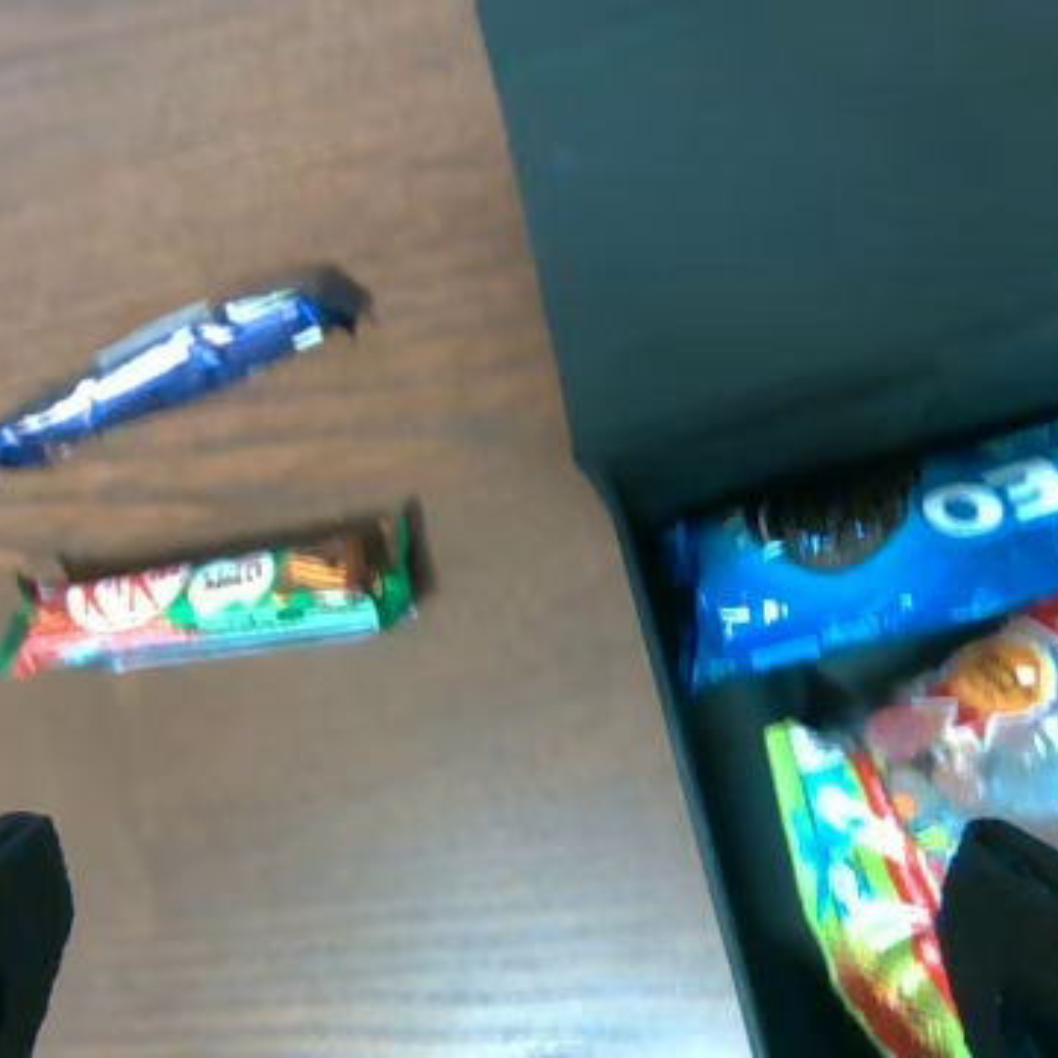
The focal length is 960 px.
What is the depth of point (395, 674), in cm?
29.8
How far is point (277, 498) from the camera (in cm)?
31.9
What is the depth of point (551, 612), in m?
0.29
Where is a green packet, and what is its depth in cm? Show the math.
Pixel: (315, 586)
Opposite edges: (196, 552), (214, 656)
Span in the image = √((214 − 196)² + (656 − 552)²) = 106 px
Real span ≈ 3.4 cm
Distance from the camera = focal length × real span ÷ span in the image = 960 × 3.4 ÷ 106 = 30.8 cm
